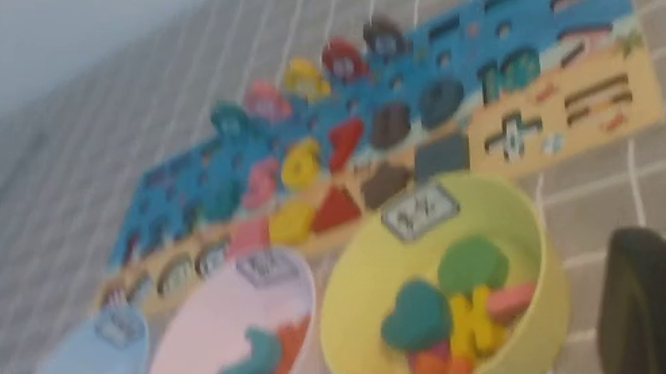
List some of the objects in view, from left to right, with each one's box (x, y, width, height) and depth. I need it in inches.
1. pink puzzle piece: [227, 217, 43, 42], 21.8 in
2. pink puzzle piece: [240, 158, 40, 53], 23.0 in
3. pink puzzle piece: [243, 81, 49, 42], 24.4 in
4. yellow puzzle piece: [269, 201, 47, 45], 20.5 in
5. yellow puzzle piece: [281, 138, 39, 52], 22.2 in
6. yellow puzzle piece: [284, 58, 47, 45], 23.9 in
7. red puzzle piece: [312, 186, 50, 48], 19.8 in
8. red puzzle piece: [328, 117, 37, 56], 21.7 in
9. green puzzle piece: [381, 279, 70, 72], 15.0 in
10. pink puzzle piece: [408, 340, 43, 27], 14.8 in
11. green puzzle piece: [438, 236, 71, 60], 15.7 in
12. yellow puzzle piece: [470, 285, 37, 70], 14.4 in
13. pink puzzle piece: [486, 284, 49, 39], 14.3 in

